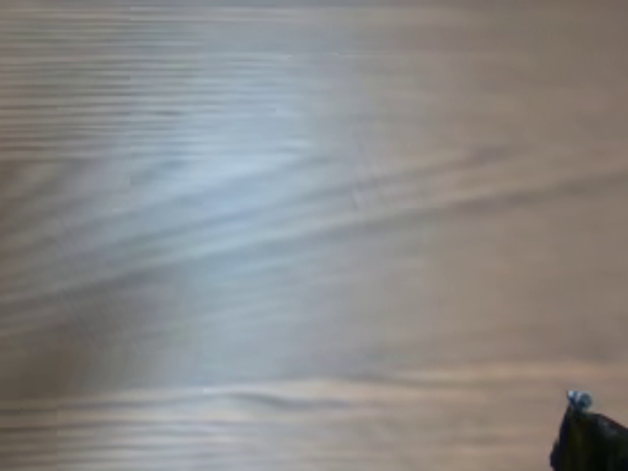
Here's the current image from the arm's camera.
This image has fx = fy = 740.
1. How far would I have to move to get from the spot at pixel 286,40 to the spot at pixel 122,350 in a straight line? Report lengths in millimetres. Number only.
187
2. Check whether the distance from the camera to the spot at pixel 122,350 is below 170 millimetres. Yes or no?
no
3. What depth does the camera see the spot at pixel 572,382 at? Report lengths in millimetres. Number only.
448
4. Compute the depth of the spot at pixel 528,106 in camera coordinates. Report lengths in millimetres. Number only.
441
5. Tell me how far into the scene the spot at pixel 286,40 sits, measured from the camera. Report lengths in millimetres. Number only.
400
